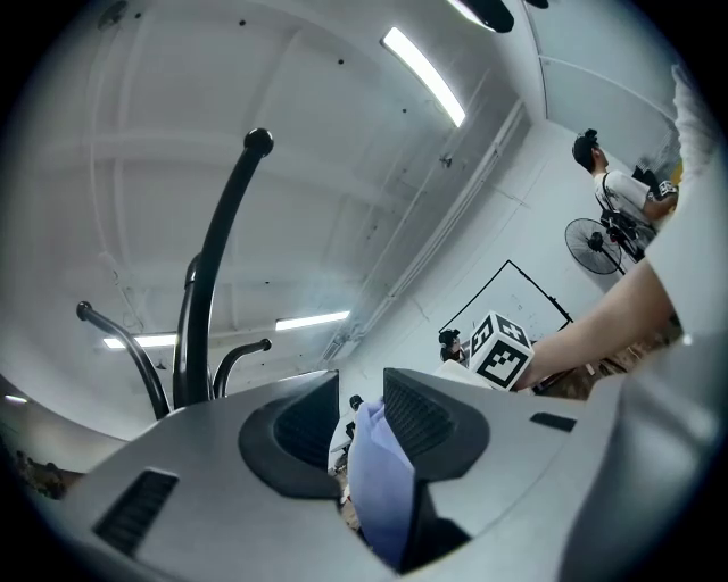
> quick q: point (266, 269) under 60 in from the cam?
No
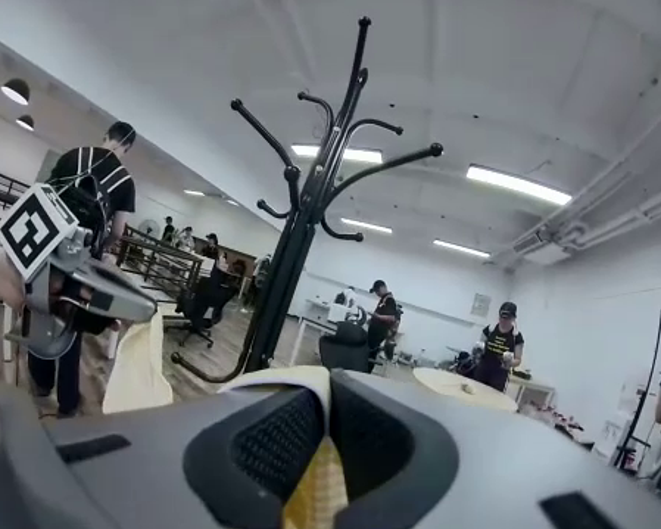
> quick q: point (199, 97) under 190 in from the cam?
Yes
